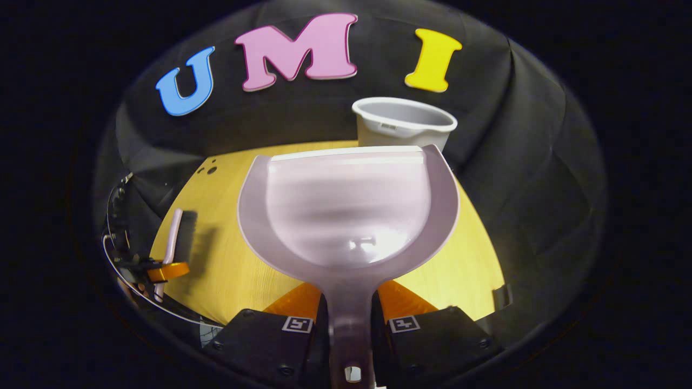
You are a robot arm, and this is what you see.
Determine the distance from the surface at (431, 313) to the dustpan at pixel (348, 216). A rough figure will do.
=> 119 mm.
From this vantage point, how far off is the dustpan at pixel (348, 216)? A rough figure will do.
=> 162 mm.
Which has more distance from the camera: the surface at (444, 291) or the surface at (383, 268)?
=> The surface at (444, 291).
please estimate depth for the surface at (431, 313)
A rough figure will do.
=> 61 mm.
camera to the surface at (367, 73) distance pls
A rough figure will do.
=> 417 mm.
How far is the surface at (307, 175) from me, looking through this camera? A rough figure will do.
=> 174 mm.
Let me know the depth of the surface at (287, 227). A rough figure will do.
=> 160 mm.
